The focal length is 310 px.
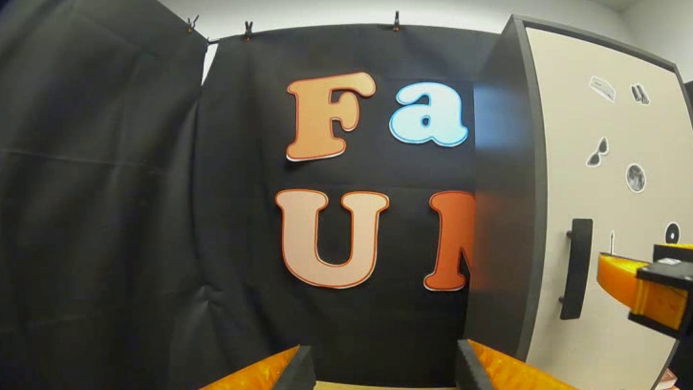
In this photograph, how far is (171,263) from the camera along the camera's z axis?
2.536ft

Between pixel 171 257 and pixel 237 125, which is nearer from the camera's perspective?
pixel 171 257

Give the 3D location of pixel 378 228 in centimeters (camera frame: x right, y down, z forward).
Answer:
(8.7, 10.8, 86.0)

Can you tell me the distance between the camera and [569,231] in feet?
1.040

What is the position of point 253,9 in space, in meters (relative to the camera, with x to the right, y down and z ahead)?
(-0.436, -0.911, 1.062)

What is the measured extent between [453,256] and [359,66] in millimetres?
753

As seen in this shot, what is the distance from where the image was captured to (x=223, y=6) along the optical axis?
1062 mm

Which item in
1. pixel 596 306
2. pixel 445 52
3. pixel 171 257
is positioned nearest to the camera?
pixel 596 306

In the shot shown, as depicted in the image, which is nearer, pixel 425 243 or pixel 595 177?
pixel 595 177

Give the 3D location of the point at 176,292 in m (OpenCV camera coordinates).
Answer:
(-0.506, 0.305, 0.758)

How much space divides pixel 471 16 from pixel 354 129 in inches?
29.10

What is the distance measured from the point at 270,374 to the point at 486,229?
1.897 feet

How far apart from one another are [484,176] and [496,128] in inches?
5.54

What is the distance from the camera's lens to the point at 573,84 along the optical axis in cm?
33.3

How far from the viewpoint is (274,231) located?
923mm

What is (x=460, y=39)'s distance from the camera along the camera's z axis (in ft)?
3.075

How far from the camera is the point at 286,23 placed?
3.436 ft

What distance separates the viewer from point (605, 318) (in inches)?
11.50

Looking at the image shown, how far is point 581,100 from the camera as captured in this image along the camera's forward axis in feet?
1.079

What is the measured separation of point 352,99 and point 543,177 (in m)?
0.717

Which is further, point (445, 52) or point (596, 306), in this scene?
point (445, 52)

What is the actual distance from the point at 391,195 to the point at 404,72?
479 mm

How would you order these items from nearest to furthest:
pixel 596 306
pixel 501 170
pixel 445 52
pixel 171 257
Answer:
pixel 596 306, pixel 501 170, pixel 171 257, pixel 445 52
